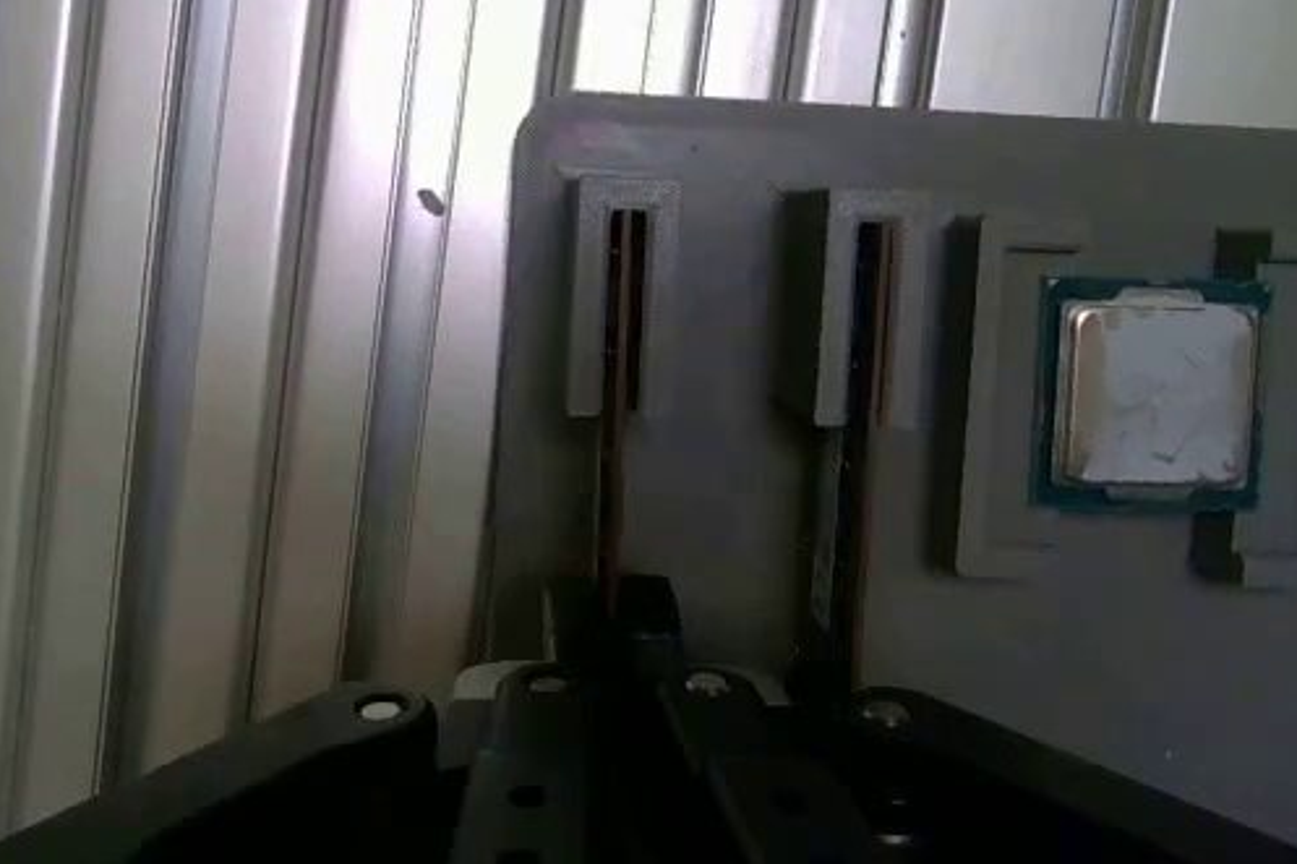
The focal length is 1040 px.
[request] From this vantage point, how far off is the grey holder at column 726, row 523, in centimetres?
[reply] It's roughly 17.1cm from the lens.
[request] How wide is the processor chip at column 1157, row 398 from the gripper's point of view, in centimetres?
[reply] Looks like 3.4cm.
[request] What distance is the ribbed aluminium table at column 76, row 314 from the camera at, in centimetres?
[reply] About 17.3cm.
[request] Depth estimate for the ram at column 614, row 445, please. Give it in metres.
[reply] Estimated at 0.166m.
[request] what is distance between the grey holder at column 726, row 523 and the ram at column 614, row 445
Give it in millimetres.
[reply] It's about 24mm.
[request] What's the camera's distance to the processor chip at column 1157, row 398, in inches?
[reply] Close to 6.3in.
